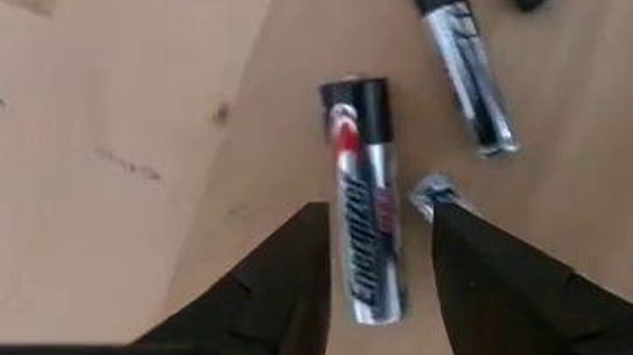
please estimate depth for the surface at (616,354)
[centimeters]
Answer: 5.4 centimeters
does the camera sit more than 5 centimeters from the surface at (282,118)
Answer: yep
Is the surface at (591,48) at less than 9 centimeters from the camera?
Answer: nope
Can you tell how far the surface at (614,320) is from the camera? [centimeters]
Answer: 6.2 centimeters
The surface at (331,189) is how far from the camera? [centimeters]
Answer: 12.4 centimeters
